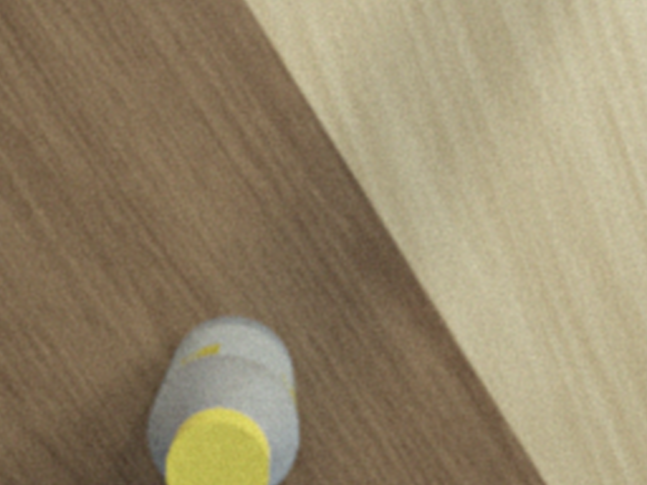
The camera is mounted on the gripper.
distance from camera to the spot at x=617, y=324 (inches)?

14.4 inches.

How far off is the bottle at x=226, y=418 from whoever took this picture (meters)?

0.255 meters.

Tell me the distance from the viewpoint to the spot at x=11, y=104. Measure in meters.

0.339 meters.

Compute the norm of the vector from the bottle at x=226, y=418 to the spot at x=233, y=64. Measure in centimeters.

14.5 centimeters.

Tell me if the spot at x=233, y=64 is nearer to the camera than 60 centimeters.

Yes.

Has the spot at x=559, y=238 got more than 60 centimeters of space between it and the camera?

No.

